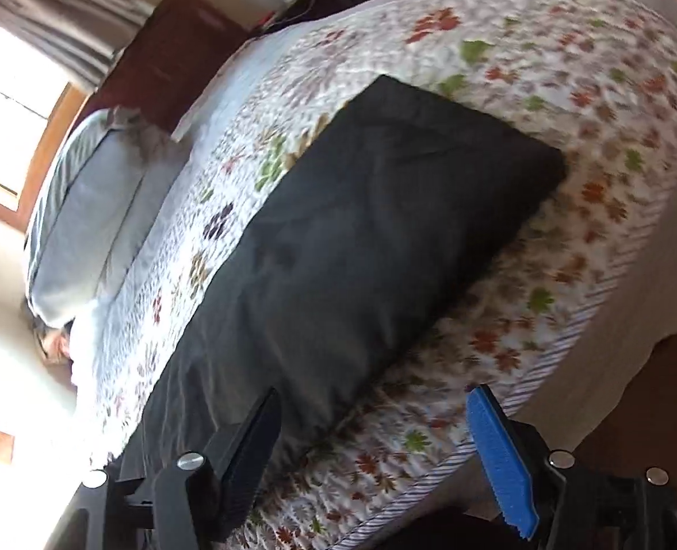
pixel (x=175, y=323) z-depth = 48.5 centimeters.
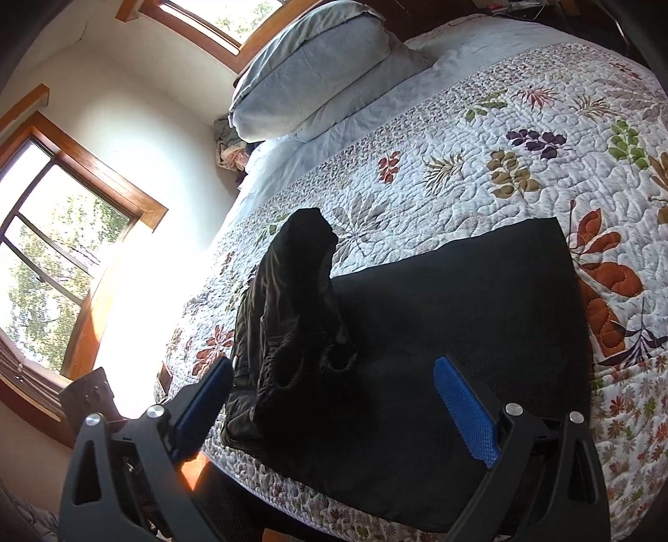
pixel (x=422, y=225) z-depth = 30.1 centimeters.
